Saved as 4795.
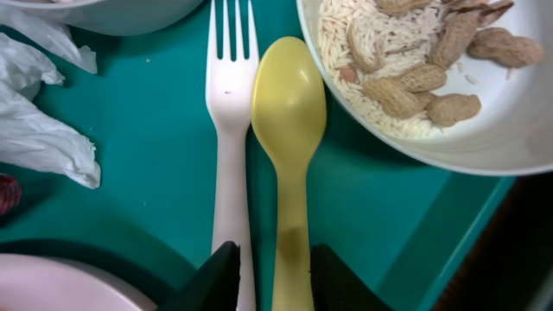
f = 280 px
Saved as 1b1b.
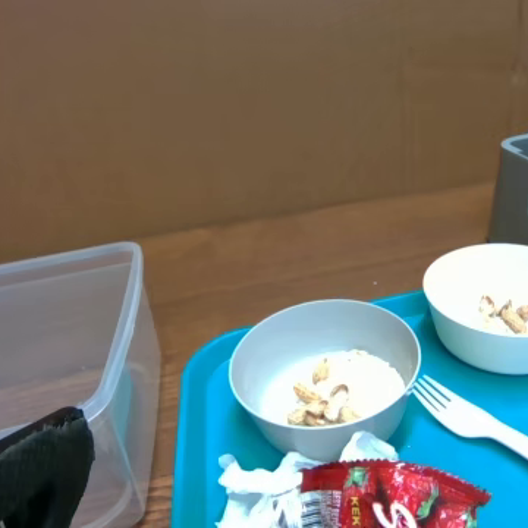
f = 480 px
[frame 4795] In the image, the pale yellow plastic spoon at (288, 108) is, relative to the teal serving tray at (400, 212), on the left.
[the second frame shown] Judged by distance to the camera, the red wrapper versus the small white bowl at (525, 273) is closer.
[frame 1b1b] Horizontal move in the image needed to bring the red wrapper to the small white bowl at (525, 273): right.
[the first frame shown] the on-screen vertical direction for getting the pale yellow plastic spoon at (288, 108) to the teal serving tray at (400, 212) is down
